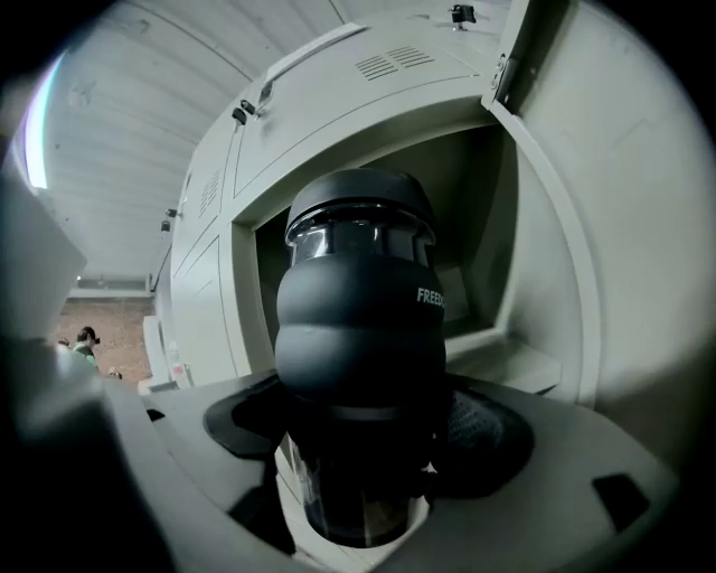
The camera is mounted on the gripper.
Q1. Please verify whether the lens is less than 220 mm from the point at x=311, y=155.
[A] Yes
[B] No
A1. [A]

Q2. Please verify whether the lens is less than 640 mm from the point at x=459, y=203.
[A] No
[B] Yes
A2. [B]

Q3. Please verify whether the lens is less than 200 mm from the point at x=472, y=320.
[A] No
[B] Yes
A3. [A]

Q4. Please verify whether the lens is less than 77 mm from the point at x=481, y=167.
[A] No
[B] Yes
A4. [A]

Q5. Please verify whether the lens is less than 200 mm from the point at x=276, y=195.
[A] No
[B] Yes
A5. [B]

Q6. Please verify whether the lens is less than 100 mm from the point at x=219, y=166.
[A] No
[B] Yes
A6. [A]

